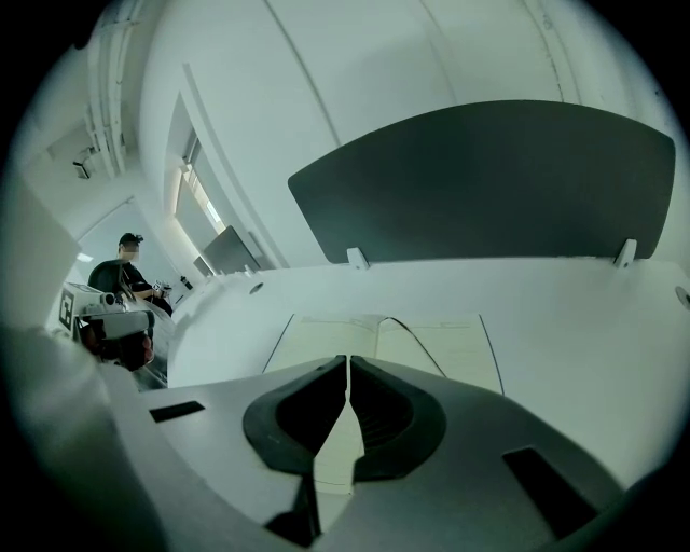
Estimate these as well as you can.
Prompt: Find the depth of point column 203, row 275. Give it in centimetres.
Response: 170.6 cm

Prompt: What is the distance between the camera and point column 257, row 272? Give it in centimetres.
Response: 73.5 cm

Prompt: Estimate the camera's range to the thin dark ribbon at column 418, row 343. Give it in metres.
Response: 0.202 m

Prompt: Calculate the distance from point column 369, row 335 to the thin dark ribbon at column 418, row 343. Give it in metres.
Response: 0.078 m

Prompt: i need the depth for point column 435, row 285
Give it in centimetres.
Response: 26.7 cm

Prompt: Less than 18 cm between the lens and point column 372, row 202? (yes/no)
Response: No

